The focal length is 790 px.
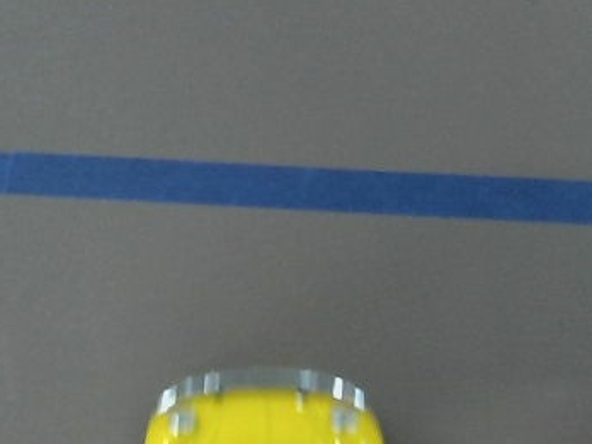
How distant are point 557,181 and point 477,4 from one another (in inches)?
1.92

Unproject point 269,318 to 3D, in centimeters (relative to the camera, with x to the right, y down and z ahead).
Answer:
(-0.6, 2.3, 18.7)

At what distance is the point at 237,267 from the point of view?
18.8 cm

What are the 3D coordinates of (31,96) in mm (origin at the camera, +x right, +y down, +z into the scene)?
(-66, -31, 190)

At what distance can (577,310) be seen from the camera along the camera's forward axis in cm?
19.4

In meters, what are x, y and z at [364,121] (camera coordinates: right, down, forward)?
(0.017, -0.025, 0.197)

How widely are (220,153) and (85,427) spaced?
0.072 metres

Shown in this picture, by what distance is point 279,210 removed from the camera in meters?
0.191

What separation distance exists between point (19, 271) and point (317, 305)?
71 mm

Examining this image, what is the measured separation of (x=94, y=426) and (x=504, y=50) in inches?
5.33

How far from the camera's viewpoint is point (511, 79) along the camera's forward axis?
7.94 inches

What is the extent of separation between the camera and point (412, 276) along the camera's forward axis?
0.192m

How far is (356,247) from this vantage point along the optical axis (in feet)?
0.628

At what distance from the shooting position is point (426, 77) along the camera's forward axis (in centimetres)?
20.0

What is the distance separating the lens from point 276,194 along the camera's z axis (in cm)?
19.2

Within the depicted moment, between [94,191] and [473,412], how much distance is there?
103 mm

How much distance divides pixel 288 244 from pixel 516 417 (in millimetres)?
66

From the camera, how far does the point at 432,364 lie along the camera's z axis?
0.189 metres
